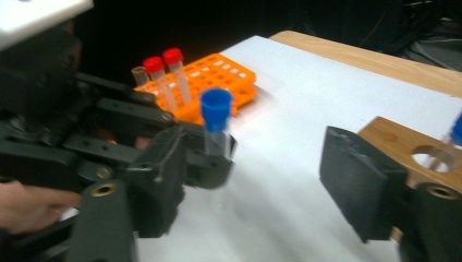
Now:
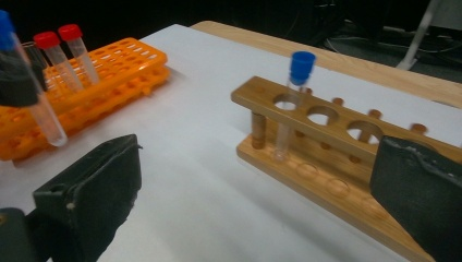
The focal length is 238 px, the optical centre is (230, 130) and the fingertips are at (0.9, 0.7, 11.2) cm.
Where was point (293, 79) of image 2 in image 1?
[455, 136]
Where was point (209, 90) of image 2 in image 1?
[299, 113]
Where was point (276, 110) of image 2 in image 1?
[419, 170]
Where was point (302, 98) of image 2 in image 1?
[460, 159]
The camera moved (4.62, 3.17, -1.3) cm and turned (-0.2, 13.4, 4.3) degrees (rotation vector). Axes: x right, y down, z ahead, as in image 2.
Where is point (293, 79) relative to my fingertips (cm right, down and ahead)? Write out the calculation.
Match in image 1: (455, 136)
Lens distortion: small
With the camera's turn undone = (455, 136) rotated by (0.2, -13.4, -4.3) degrees = (367, 122)
Shift in x = 367 − 293 = 74 px
Pixels from centre = 367 − 230 = 137 px
Depth = (focal length × move right − pixels from centre × move ahead) ÷ shift = (238 × 4.62 − 137 × (-1.3)) ÷ 74 = (1099.56 − (-178.1)) ÷ 74 = 1277.66 ÷ 74 = 17.3 cm
Right of the camera = (x − centre x) × depth ÷ focal length = (293 − 230) × 17.3 ÷ 238 = 4.6 cm
Down from the camera = (y − centre y) × depth ÷ focal length = (79 − 130) × 17.3 ÷ 238 = -3.7 cm
Offset = (right, down, depth) − fingertips = (4.6, -3.7, 17.3) − (0.9, 0.7, 11.2) = (3.7, -4.4, 6.1) cm
Is that point where the fingertips would close? no
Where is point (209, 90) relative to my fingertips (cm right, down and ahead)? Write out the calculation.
Match in image 1: (299, 113)
Lens distortion: small
With the camera's turn undone = (299, 113) rotated by (0.2, -13.4, -4.3) degrees = (240, 110)
Shift in x = 240 − 209 = 31 px
Pixels from centre = 240 − 230 = 10 px
Depth = (focal length × move right − pixels from centre × move ahead) ÷ shift = (238 × 4.62 − 10 × (-1.3)) ÷ 31 = (1099.56 − (-13)) ÷ 31 = 1112.56 ÷ 31 = 35.9 cm
Right of the camera = (x − centre x) × depth ÷ focal length = (209 − 230) × 35.9 ÷ 238 = -3.2 cm
Down from the camera = (y − centre y) × depth ÷ focal length = (90 − 130) × 35.9 ÷ 238 = -6.0 cm
Offset = (right, down, depth) − fingertips = (-3.2, -6.0, 35.9) − (0.9, 0.7, 11.2) = (-4.1, -6.7, 24.7) cm
Is that point where the fingertips would close? no
